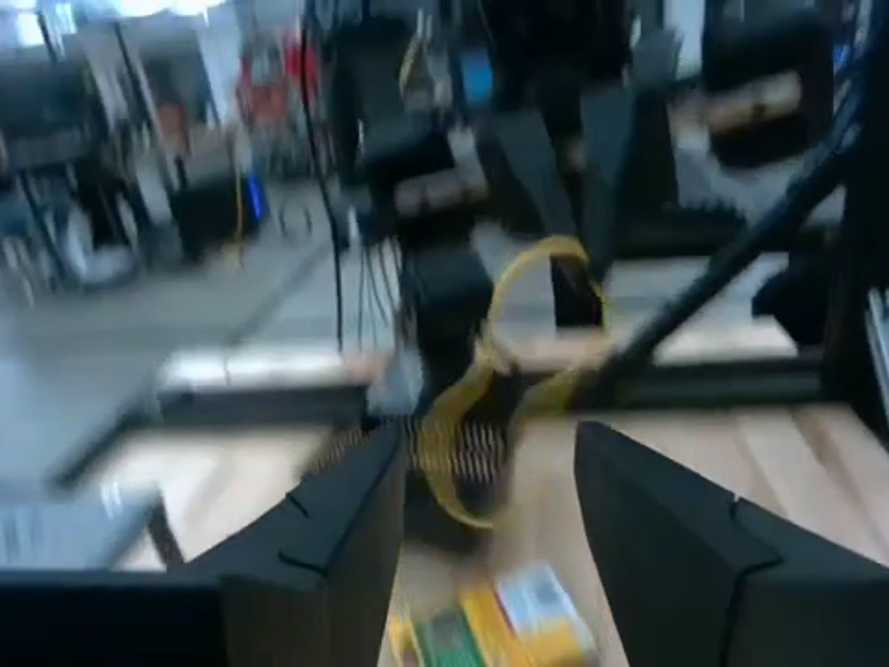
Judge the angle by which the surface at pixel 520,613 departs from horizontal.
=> 2°.
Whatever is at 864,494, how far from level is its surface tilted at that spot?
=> 0°.
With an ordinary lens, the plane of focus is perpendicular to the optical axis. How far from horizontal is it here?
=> 63°.
